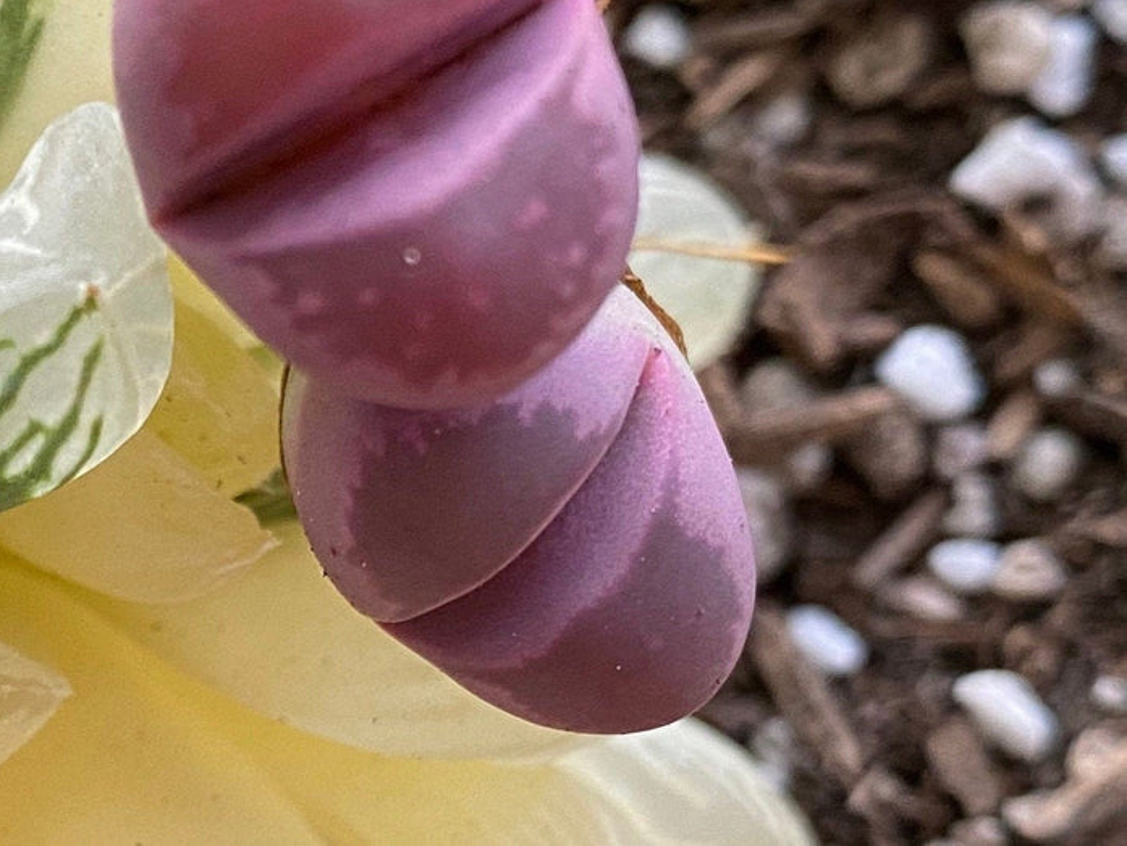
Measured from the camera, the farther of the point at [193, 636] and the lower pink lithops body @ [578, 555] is the point at [193, 636].
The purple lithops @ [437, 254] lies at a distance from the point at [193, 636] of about 2 inches.
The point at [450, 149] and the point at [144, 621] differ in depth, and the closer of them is the point at [450, 149].
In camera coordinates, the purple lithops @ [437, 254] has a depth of 3 inches.
